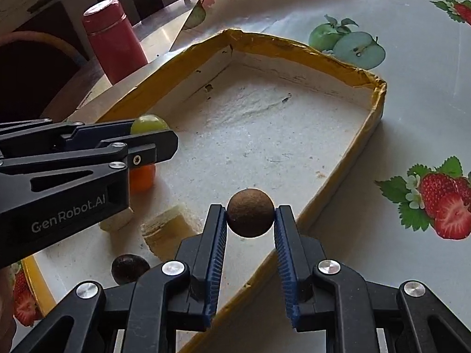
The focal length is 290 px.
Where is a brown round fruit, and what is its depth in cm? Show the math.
Location: (250, 213)
Edge pixels: (226, 213), (275, 213)
Span in pixels = 275 - 226 = 49 px
Real span ≈ 2.1 cm
Distance from the camera = focal length × real span / span in pixels = 290 × 2.1 / 49 = 12.4 cm
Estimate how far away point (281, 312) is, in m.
0.148
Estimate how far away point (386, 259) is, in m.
0.158
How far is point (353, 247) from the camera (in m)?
0.169
